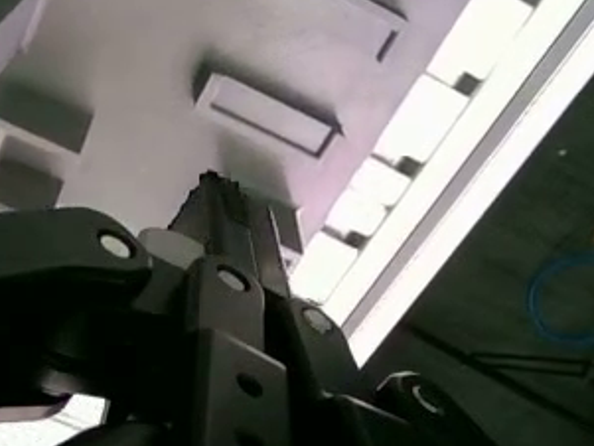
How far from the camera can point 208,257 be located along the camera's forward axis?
12.6 cm

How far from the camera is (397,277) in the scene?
1.205 feet

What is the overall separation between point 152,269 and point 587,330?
1411 mm

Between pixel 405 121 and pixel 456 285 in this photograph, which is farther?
pixel 456 285

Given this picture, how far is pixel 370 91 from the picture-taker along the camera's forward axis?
1.042ft

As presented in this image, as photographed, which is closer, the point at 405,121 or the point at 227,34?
the point at 227,34

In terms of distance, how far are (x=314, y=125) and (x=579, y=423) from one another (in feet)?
3.304

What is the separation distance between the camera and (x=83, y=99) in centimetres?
30.5

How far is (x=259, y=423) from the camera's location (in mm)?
90

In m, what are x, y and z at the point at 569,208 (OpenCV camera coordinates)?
(0.418, -0.020, 1.308)

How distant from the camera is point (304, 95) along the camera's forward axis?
0.315 m

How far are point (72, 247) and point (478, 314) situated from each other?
1.332 metres

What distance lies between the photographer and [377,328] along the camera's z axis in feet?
1.241

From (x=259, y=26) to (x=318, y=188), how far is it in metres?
0.072

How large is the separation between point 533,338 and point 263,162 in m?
1.197

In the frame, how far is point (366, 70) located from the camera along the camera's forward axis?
0.313 metres

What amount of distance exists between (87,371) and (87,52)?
21.2cm

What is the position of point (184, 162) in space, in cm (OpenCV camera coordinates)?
(-4.7, -2.5, 32.2)

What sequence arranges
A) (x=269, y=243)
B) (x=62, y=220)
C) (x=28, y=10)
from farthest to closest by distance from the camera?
(x=28, y=10) > (x=269, y=243) > (x=62, y=220)

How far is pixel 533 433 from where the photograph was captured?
1511mm

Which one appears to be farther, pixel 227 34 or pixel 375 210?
pixel 375 210

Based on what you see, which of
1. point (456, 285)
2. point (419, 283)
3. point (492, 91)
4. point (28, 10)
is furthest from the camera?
point (456, 285)

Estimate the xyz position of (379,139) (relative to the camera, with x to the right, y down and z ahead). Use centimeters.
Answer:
(3.3, -3.4, 33.3)
